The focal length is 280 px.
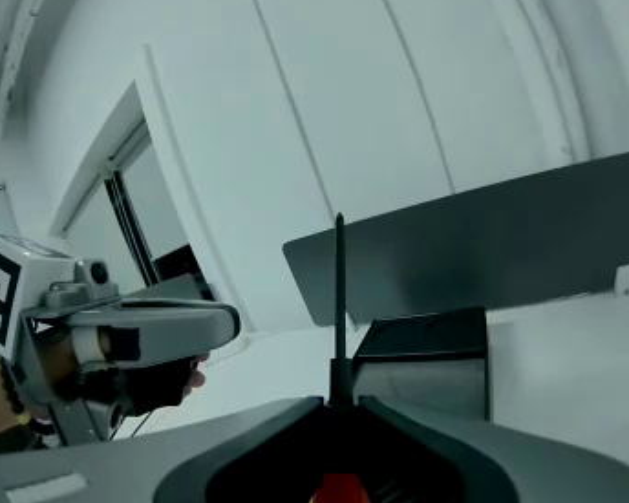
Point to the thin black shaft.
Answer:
(339,295)

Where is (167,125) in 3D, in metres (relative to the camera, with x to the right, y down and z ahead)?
(-0.519, -0.441, 0.877)

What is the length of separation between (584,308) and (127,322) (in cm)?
63.1

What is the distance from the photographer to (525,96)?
425mm

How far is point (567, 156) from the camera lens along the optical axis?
0.348 m

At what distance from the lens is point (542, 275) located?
40.8 centimetres

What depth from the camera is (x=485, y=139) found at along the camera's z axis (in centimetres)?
49.3

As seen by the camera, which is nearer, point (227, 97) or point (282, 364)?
point (282, 364)

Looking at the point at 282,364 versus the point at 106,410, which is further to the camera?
the point at 282,364

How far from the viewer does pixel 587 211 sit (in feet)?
1.092

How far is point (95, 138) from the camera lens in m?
1.126

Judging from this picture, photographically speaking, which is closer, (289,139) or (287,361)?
(287,361)

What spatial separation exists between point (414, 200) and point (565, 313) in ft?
1.289

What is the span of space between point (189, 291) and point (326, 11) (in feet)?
3.079

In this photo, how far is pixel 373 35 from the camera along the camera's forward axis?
524mm

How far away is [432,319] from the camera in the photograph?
1.386 feet

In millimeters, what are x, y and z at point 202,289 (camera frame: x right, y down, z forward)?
(-396, 132, 940)

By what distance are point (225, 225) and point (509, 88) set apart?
860 mm
